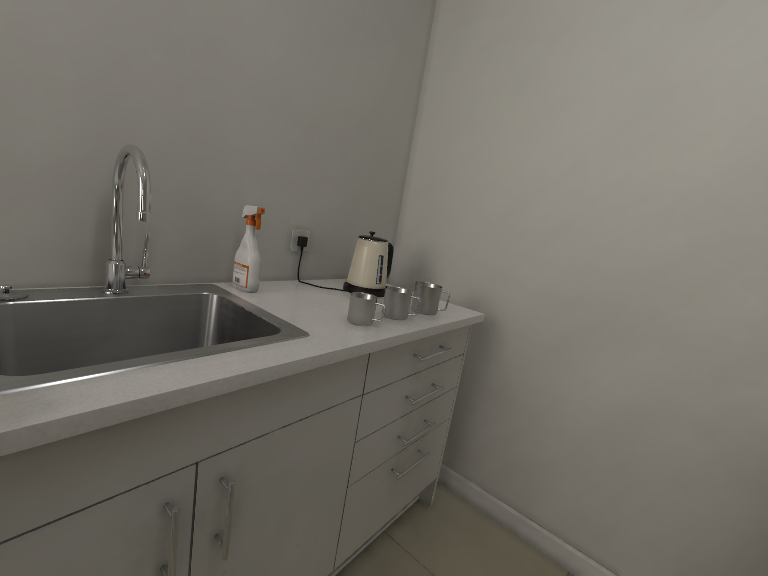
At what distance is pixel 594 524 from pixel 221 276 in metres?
1.62

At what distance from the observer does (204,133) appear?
1.02 meters

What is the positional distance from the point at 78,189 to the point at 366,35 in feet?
3.74

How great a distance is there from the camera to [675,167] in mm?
1108

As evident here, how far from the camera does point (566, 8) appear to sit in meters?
1.28

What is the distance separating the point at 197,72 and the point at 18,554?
1.08 metres

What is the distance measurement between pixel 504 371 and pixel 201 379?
1.25 metres

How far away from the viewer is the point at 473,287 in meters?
1.56

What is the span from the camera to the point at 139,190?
0.71m

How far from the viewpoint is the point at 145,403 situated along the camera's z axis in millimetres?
481

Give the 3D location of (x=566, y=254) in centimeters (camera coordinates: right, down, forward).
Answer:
(69.2, -12.7, 131.7)

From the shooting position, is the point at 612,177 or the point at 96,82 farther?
the point at 612,177

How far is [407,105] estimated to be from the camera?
1645 mm

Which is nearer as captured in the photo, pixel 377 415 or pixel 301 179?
pixel 377 415

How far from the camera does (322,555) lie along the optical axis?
38.69 inches

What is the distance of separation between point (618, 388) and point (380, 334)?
92.9 cm

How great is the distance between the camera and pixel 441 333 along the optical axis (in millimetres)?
1208

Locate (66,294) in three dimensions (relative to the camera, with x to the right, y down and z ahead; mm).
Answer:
(-739, 15, 808)

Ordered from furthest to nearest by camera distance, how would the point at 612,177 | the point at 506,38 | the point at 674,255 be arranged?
the point at 506,38, the point at 612,177, the point at 674,255

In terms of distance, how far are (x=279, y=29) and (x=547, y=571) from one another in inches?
84.66

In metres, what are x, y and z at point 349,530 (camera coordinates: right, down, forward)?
(-0.105, 0.741, 1.062)

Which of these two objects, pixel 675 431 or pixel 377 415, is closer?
pixel 377 415

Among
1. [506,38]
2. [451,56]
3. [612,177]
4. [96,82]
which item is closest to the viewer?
[96,82]
